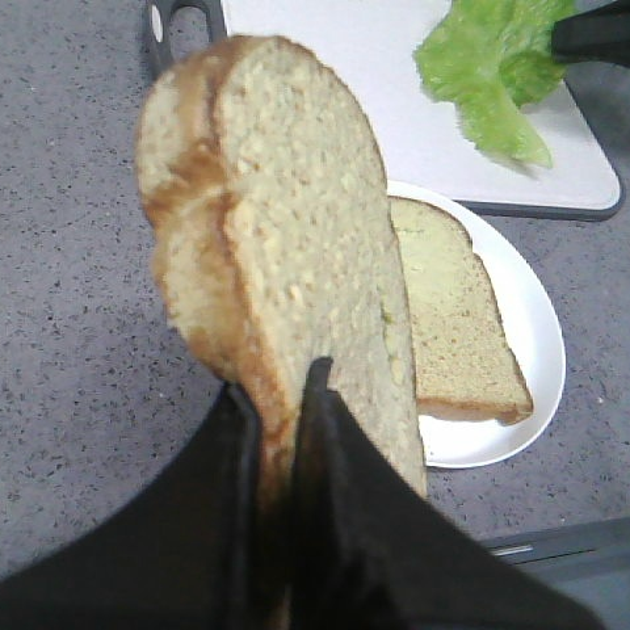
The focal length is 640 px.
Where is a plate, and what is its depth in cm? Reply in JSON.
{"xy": [456, 442], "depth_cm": 33.7}
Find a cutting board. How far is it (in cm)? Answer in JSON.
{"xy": [368, 40], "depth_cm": 51.3}
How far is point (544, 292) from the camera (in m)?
0.392
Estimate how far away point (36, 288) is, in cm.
32.0
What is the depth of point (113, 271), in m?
0.338
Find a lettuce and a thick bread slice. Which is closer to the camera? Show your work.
Lettuce: pixel (487, 62), depth ≈ 50.6 cm
Thick bread slice: pixel (470, 379), depth ≈ 33.6 cm
Depths: 33.6 < 50.6
Answer: thick bread slice
